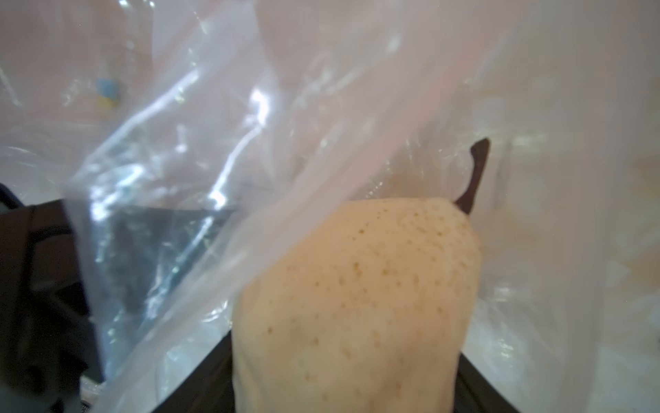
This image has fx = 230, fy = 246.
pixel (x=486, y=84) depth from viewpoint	0.088 m
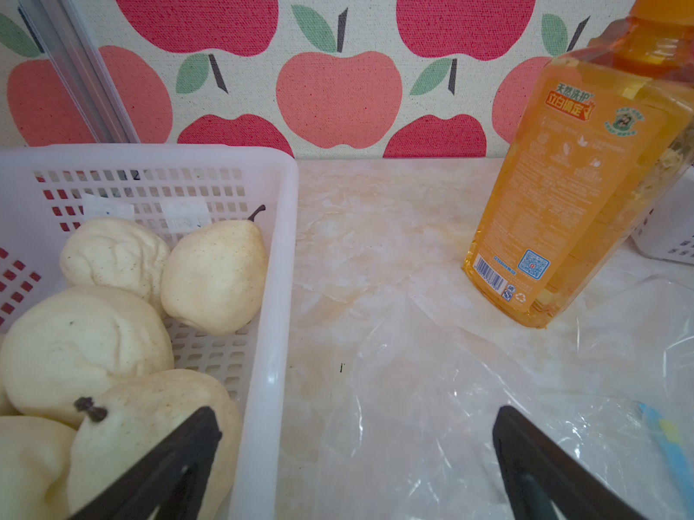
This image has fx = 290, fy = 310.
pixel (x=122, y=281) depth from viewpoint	0.207 m
